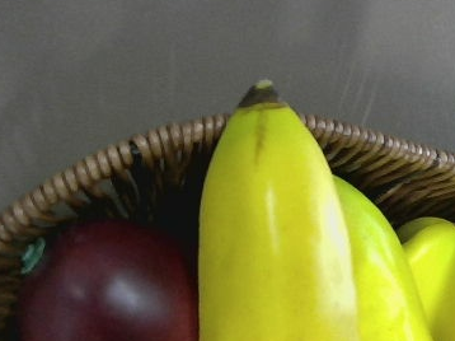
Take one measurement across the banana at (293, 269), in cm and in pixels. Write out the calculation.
Real size ≈ 3.8 cm
Edge pixels: (198, 269), (351, 269)
Size in the image = 351 − 198 = 153 px
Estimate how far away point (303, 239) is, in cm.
13.7
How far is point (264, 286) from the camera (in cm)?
13.5
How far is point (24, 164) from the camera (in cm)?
19.6
